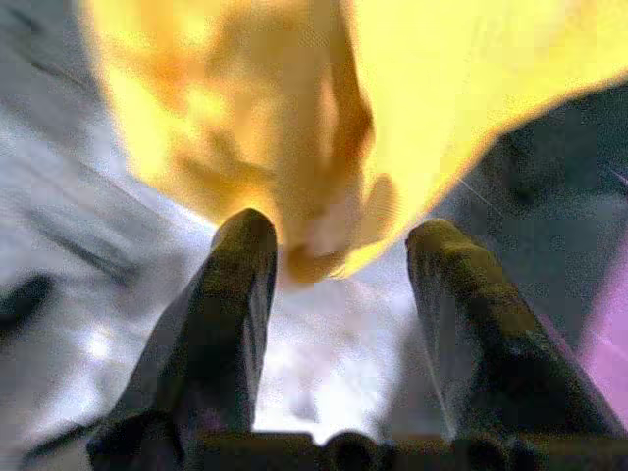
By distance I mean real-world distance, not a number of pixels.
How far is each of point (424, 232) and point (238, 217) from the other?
0.046 meters

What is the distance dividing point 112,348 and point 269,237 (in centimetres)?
70.9

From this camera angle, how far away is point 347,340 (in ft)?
2.603

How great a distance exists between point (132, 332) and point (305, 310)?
12.62 inches

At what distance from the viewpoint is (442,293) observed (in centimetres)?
7.8

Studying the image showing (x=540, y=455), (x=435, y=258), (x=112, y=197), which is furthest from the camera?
(x=112, y=197)

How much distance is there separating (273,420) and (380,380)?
225 mm

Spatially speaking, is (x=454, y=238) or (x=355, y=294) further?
(x=355, y=294)

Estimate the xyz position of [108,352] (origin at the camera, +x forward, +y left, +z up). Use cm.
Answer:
(67.4, 35.6, -21.6)

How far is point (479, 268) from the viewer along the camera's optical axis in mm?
73

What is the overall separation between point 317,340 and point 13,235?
586 mm

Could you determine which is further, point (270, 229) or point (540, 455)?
point (270, 229)

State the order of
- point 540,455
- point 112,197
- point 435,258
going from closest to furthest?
point 540,455, point 435,258, point 112,197

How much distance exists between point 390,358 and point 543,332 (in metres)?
0.793

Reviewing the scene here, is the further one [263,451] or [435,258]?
[435,258]

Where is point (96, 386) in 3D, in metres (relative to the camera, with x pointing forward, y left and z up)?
(0.657, 0.367, -0.267)

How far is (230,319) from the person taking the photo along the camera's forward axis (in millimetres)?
61

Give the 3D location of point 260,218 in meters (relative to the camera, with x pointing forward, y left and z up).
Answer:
(0.098, 0.013, 0.002)

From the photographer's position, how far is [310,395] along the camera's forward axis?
29.02 inches

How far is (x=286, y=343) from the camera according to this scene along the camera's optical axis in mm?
759

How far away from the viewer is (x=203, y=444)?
0.054 m

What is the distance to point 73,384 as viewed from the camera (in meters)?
0.653

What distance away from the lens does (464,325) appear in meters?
0.067
